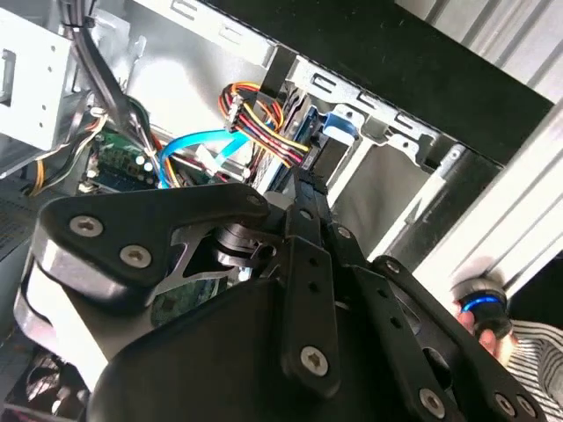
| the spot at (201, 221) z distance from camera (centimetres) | 9.3 |
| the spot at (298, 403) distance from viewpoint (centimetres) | 6.1 |
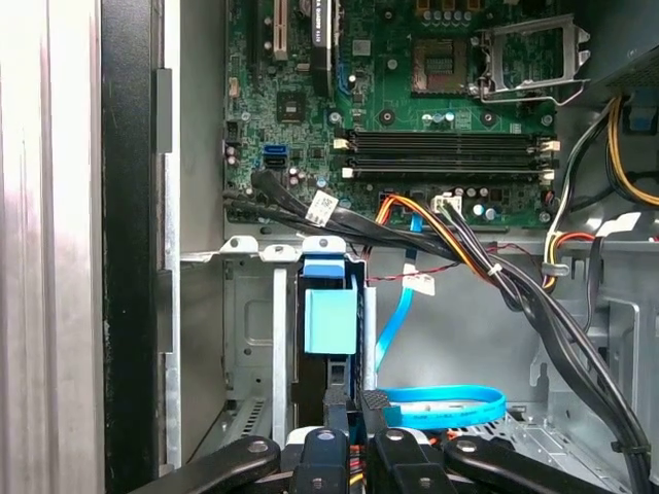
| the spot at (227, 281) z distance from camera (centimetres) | 32.0 |
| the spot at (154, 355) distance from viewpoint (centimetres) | 15.2 |
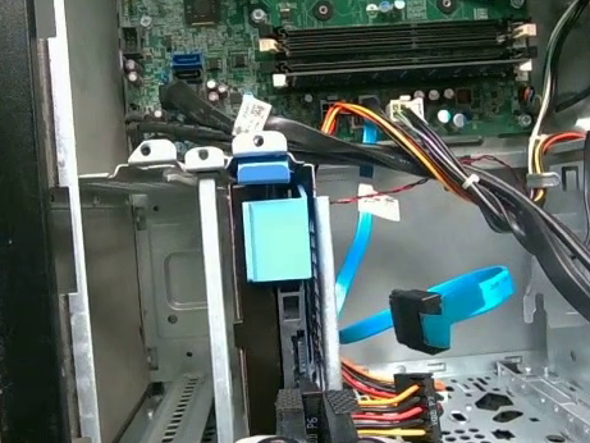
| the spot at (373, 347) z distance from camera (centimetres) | 32.8 |
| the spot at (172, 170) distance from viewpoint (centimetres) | 17.9 |
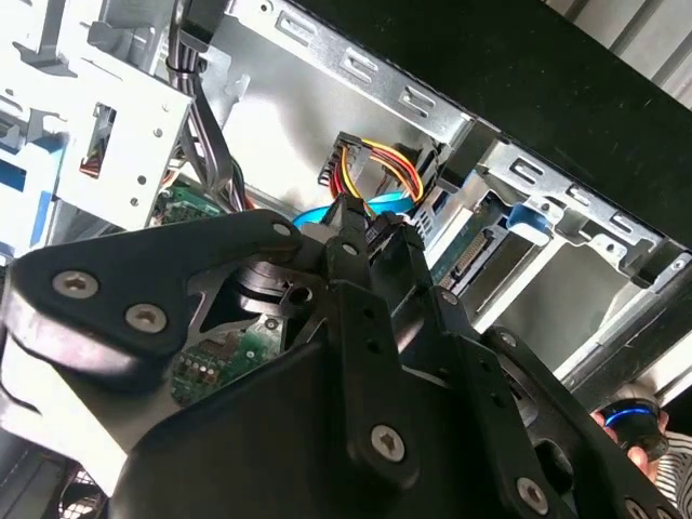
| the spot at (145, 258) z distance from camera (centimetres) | 8.0 |
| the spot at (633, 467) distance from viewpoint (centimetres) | 8.8 |
